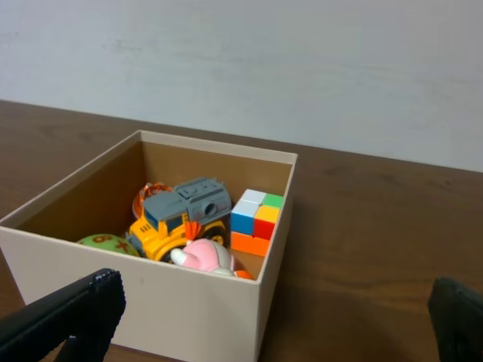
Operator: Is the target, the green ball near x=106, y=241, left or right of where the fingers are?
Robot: left
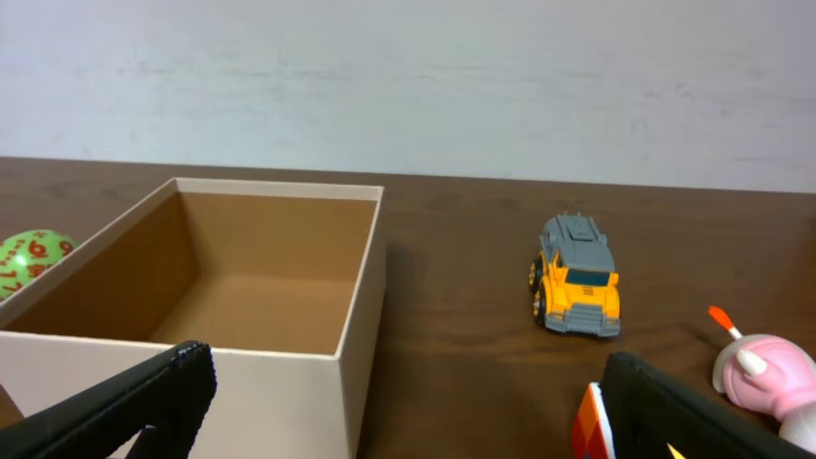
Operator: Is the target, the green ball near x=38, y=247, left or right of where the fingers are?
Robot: left
